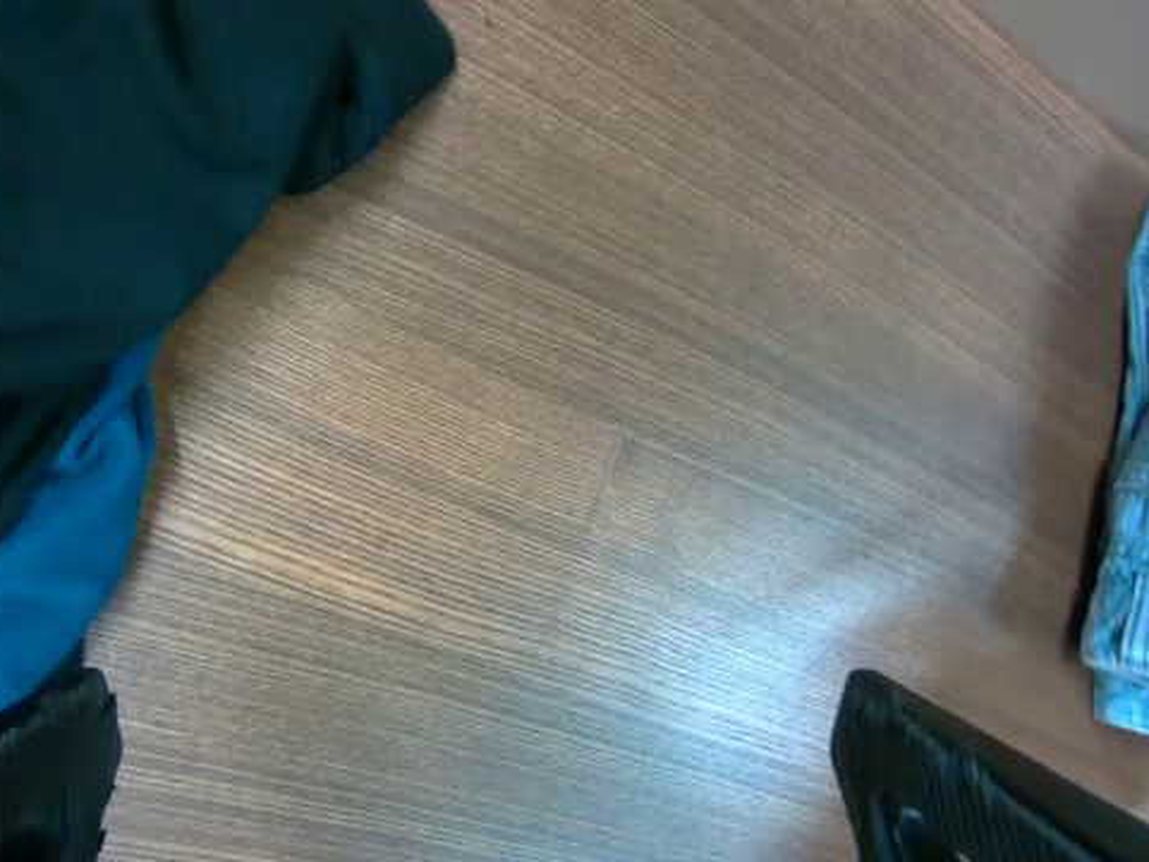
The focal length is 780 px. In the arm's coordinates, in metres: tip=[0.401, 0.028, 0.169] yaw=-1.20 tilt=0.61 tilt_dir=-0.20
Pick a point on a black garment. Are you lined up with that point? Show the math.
Black garment: at (5, 164)
Where the gripper would land if lowered vertically: (292, 552)
Offset right in the picture ≈ -0.075 m
Offset up in the picture ≈ 0.099 m
Picture right, in the arm's axes = (cos(yaw), sin(yaw)) = (cos(-1.20), sin(-1.20)) = (0.362, -0.932)
Picture up, in the arm's axes = (-sin(yaw), cos(yaw)) = (0.932, 0.362)
Move = offset right × picture right + offset up × picture up = -0.075 × (0.362, -0.932) + 0.099 × (0.932, 0.362) = (0.065, 0.106) m
Target = tip + move = (0.401, 0.028) + (0.065, 0.106) = (0.466, 0.134) m
Distance to move = √(0.065² + 0.106²) = 0.124 m
Lined up (within 0.02 m)? 0.124 ≥ 0.02, so no
